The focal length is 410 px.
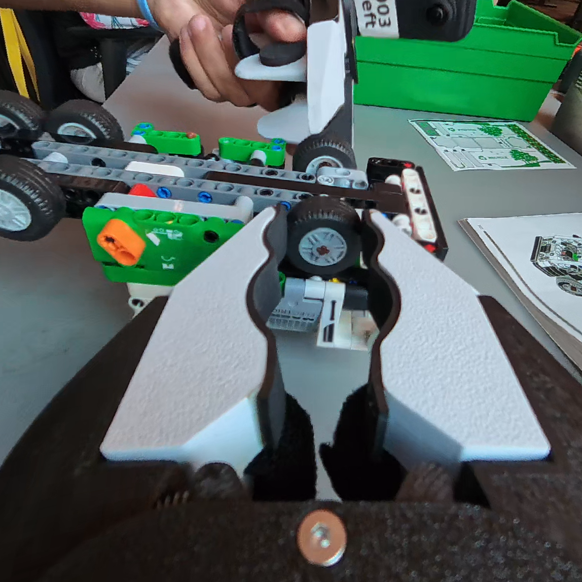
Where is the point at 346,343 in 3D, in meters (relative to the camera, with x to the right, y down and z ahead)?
(0.026, 0.022, 0.181)

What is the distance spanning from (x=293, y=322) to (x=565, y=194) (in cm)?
32.1

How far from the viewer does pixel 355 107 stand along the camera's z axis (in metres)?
0.463

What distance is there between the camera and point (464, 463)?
6.3cm

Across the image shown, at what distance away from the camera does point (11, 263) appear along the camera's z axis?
0.254 m

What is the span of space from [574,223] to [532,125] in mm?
223

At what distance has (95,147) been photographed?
184 millimetres

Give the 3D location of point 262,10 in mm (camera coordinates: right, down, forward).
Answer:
(-14, -155, 213)

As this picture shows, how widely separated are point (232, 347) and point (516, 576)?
56mm

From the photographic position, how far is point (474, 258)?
0.279 m

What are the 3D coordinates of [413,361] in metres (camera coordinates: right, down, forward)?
(0.024, 0.013, 0.077)

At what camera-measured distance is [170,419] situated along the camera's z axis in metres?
0.072

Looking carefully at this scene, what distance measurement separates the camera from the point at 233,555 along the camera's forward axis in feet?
0.170

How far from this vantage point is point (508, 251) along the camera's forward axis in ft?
0.913

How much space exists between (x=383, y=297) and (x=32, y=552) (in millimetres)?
77

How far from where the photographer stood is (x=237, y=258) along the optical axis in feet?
0.354
